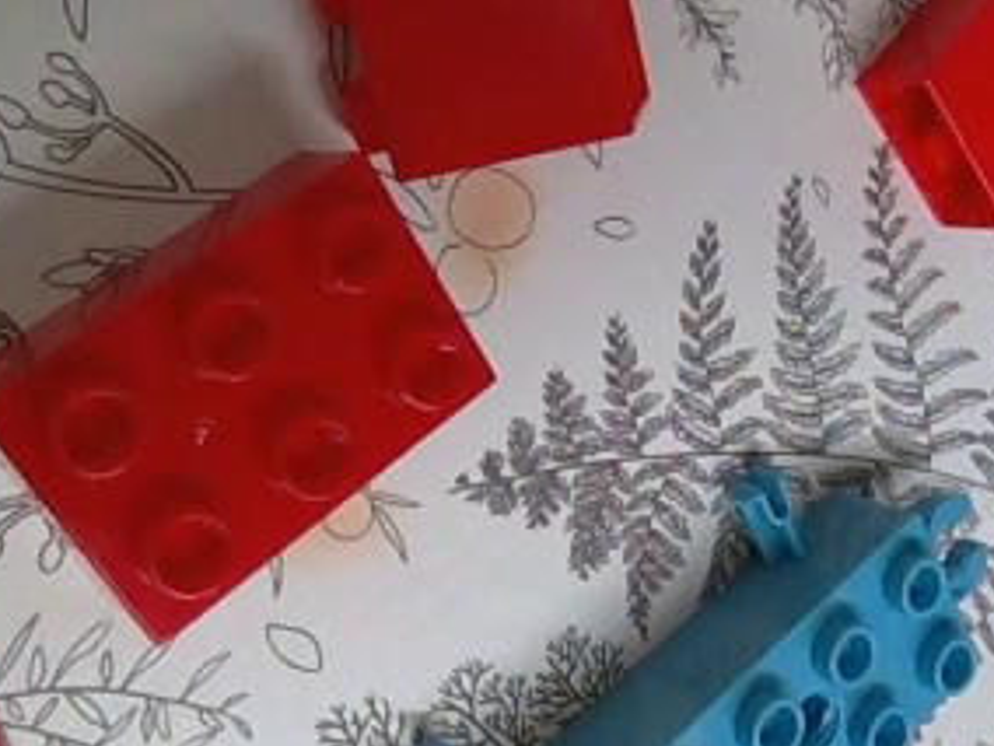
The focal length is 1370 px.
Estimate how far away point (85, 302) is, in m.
0.14
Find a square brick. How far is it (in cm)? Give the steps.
Pixel: (243, 383)
Opposite edges: (53, 514), (413, 237)
Span in the image = √((413 - 53)² + (514 - 237)²) = 454 px
Actual span ≈ 4.7 cm
Distance from the camera = focal length · actual span / span in the image = 1370 · 4.7 / 454 = 14.2 cm
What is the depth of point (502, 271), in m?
0.18
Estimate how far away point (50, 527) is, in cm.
15.1
